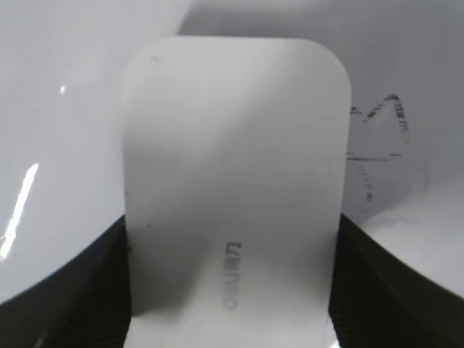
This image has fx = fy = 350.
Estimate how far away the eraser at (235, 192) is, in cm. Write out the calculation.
Actual span ≈ 5.9 cm
Endpoints: (125, 192), (342, 192)
Span in the image = 342 - 125 = 217 px
Depth = focal length * actual span / span in the image = 350 * 5.9 / 217 = 9.5 cm
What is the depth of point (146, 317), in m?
0.106
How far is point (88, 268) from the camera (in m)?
0.084
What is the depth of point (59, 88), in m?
0.130
